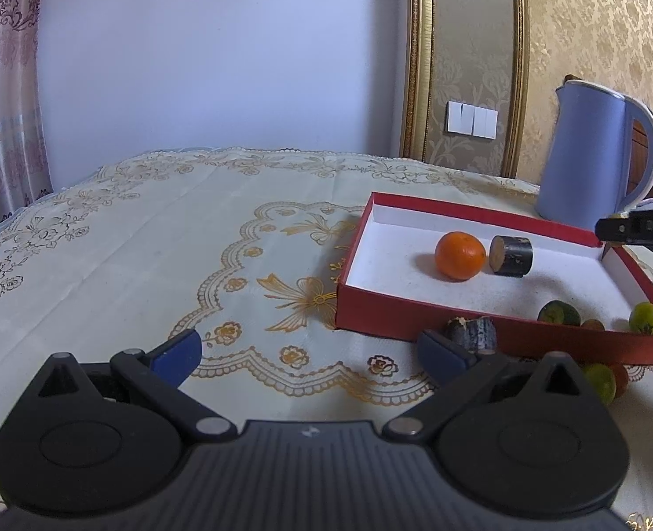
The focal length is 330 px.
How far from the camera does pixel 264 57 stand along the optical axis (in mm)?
782

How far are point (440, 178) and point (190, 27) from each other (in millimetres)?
813

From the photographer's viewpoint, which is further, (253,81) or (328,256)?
(253,81)

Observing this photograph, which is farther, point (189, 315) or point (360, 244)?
point (360, 244)

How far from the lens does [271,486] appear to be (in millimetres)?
46

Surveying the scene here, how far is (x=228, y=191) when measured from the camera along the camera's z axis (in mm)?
431

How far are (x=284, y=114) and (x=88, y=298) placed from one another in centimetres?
81.1

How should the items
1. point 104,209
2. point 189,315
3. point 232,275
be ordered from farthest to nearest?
point 104,209
point 232,275
point 189,315

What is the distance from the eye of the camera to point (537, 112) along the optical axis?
2.764 ft

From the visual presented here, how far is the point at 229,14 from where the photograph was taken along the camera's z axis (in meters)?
0.70

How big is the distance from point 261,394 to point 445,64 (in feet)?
3.05

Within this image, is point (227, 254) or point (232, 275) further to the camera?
point (227, 254)

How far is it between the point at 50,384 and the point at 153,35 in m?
1.05

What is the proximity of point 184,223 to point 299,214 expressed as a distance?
13.2cm

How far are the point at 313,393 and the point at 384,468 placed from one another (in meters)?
0.12

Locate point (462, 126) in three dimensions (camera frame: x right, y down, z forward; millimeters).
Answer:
(397, -396, 830)

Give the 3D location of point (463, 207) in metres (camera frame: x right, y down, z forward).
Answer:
(0.150, -0.062, 0.334)

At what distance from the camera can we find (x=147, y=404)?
69mm

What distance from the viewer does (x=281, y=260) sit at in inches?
11.02

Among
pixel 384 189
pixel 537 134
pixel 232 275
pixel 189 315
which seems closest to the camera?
pixel 189 315

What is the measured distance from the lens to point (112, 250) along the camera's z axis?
27.8cm

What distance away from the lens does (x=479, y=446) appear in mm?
52

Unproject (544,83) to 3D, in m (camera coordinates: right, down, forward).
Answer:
(0.751, -0.600, 0.799)
